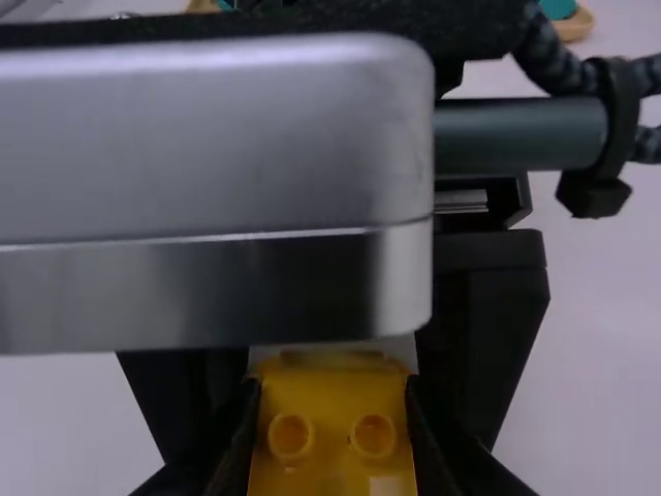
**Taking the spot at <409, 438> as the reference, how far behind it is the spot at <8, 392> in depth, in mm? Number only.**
60

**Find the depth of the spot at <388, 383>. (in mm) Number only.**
94

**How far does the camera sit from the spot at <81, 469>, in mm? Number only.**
131

